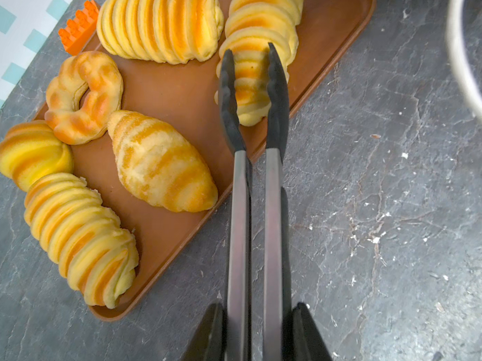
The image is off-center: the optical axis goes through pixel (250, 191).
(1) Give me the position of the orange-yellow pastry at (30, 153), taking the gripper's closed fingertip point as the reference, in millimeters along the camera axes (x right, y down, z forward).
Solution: -242, -83, 155
